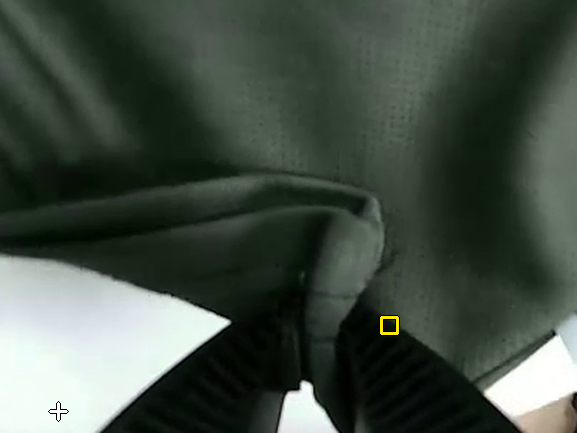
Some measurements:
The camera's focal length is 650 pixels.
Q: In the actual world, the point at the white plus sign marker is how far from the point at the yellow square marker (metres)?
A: 0.095 meters
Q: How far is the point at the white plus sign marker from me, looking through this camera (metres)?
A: 0.168 meters
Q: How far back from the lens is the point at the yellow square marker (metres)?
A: 0.118 meters
